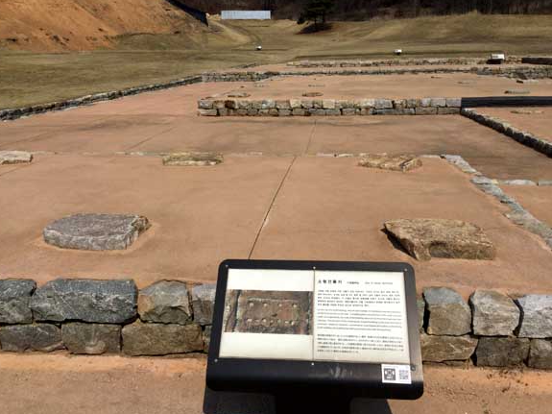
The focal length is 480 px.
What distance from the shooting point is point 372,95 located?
15568 mm

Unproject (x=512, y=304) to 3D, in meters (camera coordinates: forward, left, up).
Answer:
(3.18, -1.56, -0.64)

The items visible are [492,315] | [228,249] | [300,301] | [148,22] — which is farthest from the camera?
[148,22]

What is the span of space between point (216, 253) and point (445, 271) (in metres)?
1.92

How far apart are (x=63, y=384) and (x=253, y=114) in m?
11.0

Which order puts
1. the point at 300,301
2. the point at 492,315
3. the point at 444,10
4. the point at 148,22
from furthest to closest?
the point at 444,10 → the point at 148,22 → the point at 492,315 → the point at 300,301

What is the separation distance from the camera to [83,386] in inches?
126

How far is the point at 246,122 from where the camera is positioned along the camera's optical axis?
492 inches

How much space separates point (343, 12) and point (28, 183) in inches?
3144

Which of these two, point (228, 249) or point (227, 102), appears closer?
point (228, 249)

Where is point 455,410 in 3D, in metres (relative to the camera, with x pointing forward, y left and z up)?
(2.96, -1.10, -1.25)

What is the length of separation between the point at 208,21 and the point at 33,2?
25638 millimetres

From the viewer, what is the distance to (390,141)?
9.83m

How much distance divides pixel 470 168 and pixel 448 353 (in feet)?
13.9

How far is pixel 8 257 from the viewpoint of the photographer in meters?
4.26

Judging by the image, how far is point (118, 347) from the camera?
348 centimetres

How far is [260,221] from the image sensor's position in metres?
5.01

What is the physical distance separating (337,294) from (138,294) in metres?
1.57

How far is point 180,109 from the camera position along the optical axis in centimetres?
1478

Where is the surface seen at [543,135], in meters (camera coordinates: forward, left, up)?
(9.50, -5.29, 1.40)

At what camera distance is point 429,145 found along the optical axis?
9.43 meters

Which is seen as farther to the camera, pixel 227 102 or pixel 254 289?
pixel 227 102

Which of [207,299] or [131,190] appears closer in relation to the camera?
[207,299]
